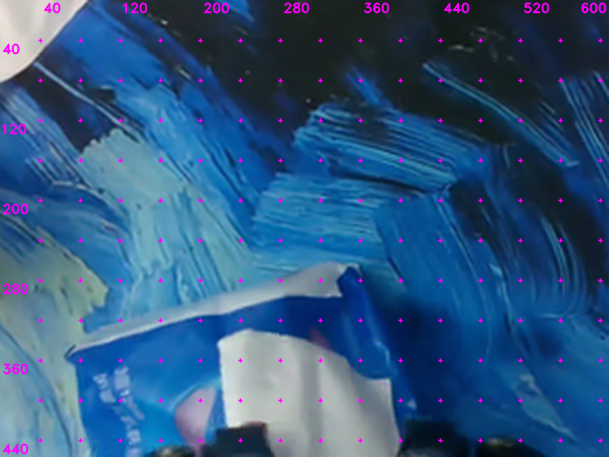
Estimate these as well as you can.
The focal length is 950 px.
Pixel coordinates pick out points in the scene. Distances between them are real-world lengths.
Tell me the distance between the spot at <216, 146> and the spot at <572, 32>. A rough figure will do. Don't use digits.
one hundred thirty-four millimetres
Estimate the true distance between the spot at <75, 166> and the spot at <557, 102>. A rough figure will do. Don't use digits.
one hundred seventy-two millimetres
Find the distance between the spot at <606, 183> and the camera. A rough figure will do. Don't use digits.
three hundred thirty-two millimetres
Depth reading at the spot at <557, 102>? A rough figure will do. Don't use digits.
three hundred thirty-four millimetres
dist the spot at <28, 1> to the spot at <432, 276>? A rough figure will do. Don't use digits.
one hundred seventy-four millimetres
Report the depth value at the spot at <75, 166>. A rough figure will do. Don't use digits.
three hundred forty-one millimetres
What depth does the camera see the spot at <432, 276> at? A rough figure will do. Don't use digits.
three hundred thirty-three millimetres
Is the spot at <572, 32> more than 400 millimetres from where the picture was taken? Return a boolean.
false
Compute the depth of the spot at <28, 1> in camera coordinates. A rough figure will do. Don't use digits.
three hundred forty-four millimetres
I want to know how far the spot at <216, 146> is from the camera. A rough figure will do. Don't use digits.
three hundred thirty-nine millimetres
